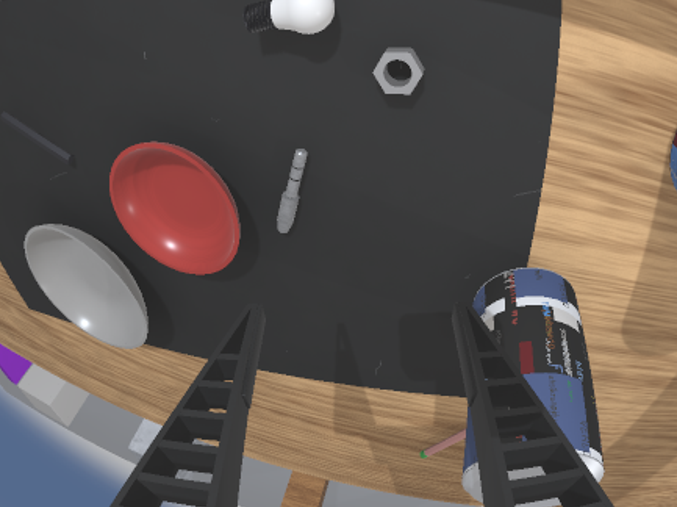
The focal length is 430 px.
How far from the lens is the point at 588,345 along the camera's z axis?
0.864 ft

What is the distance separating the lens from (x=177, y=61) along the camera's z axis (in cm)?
20.7

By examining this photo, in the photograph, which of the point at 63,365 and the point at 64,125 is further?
the point at 63,365

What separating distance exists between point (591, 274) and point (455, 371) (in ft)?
0.421

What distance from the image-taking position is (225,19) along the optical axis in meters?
0.187

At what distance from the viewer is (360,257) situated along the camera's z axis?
0.262 metres

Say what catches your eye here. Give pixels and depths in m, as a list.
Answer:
- bulb [293, 11]: 0.157 m
- nut [396, 83]: 0.184 m
- can [546, 360]: 0.180 m
- plug [291, 193]: 0.234 m
- bowl [175, 207]: 0.269 m

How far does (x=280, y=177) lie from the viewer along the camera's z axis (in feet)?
0.784

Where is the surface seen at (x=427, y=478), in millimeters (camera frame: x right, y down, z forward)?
(100, 262, 452)

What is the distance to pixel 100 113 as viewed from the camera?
241 mm

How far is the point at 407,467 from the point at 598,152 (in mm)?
390

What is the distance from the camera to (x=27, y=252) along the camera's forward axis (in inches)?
12.45

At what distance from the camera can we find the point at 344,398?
1.215ft

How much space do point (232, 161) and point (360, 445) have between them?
1.067ft

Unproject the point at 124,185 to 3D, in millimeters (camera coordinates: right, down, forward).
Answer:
(-138, -41, 253)

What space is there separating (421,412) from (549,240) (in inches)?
8.08
